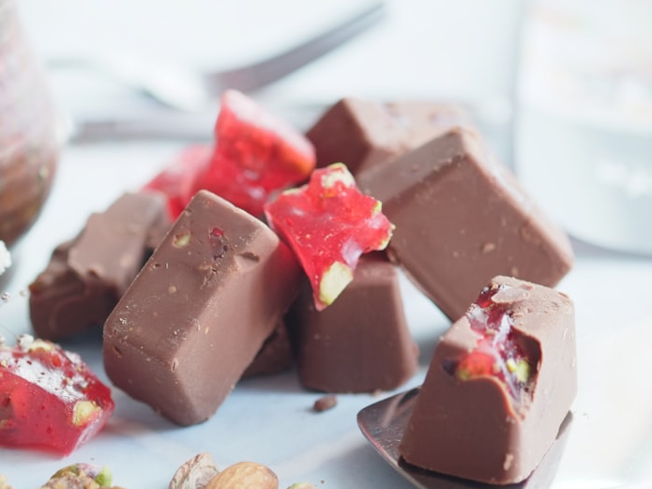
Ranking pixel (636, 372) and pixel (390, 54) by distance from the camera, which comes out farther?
Probably pixel (390, 54).
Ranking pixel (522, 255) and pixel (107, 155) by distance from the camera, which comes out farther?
Probably pixel (107, 155).
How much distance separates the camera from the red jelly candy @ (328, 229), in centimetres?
Approximately 36.6cm.
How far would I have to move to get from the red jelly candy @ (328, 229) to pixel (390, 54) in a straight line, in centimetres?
approx 17.8cm
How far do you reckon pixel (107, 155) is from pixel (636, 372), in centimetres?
About 16.2cm, straight-line.
